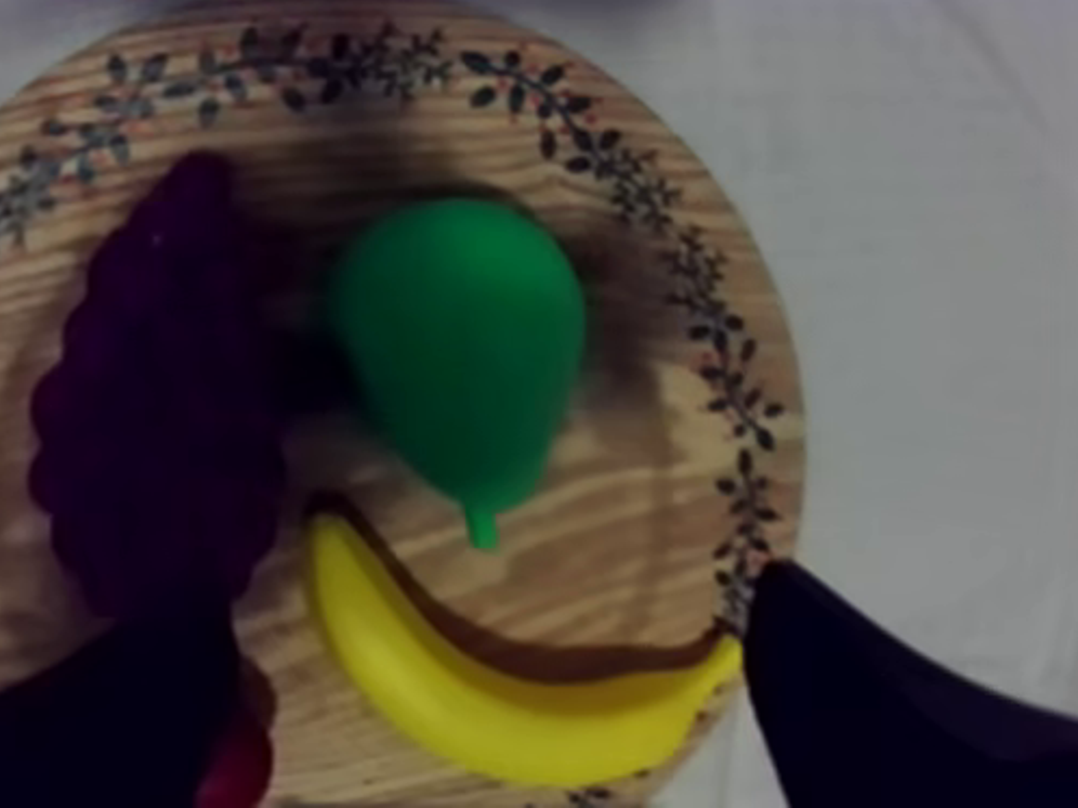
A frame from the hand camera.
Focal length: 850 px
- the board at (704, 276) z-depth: 24.7cm
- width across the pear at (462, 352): 6.0cm
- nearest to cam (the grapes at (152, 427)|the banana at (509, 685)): the grapes
